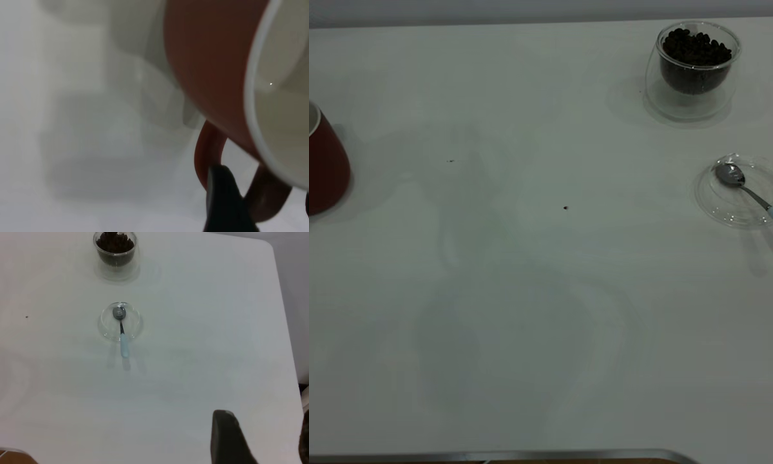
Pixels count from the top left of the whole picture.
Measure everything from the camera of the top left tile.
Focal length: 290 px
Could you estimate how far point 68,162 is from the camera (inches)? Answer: about 7.5 in
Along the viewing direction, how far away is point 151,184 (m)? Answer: about 0.208 m
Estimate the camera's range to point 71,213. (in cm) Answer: about 20.8 cm
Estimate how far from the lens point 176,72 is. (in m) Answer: about 0.167 m
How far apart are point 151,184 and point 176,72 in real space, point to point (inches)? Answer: about 3.3 in
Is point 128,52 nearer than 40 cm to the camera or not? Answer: yes
